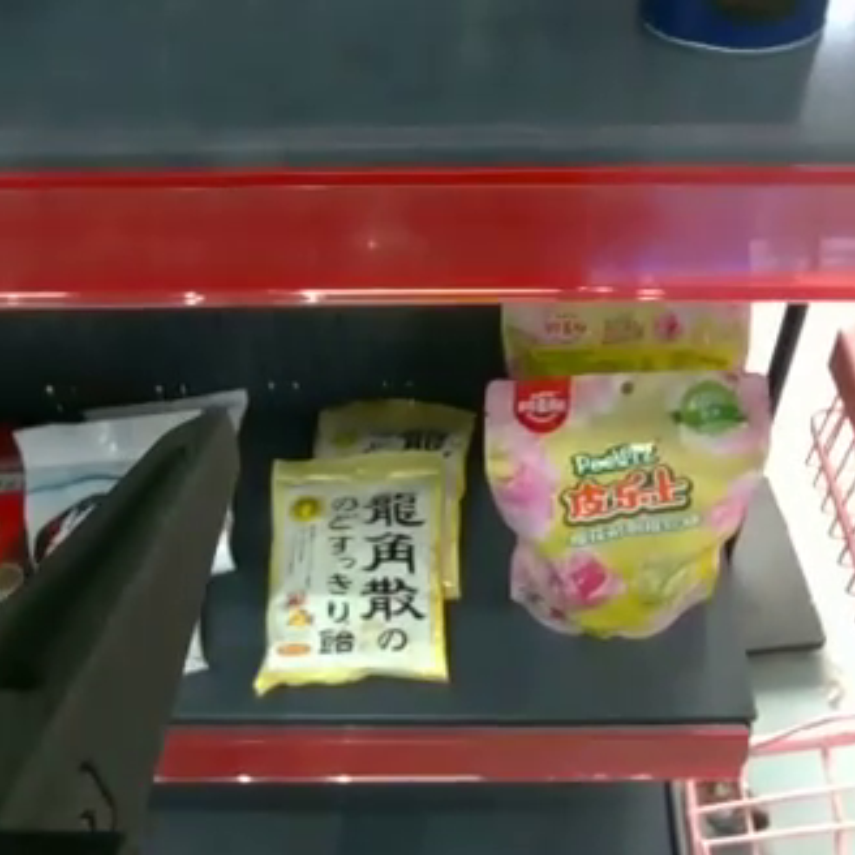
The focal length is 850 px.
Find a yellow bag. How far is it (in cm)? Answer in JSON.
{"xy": [355, 616], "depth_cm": 60.7}
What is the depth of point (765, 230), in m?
0.286
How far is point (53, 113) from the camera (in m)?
0.284
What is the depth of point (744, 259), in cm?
29.2
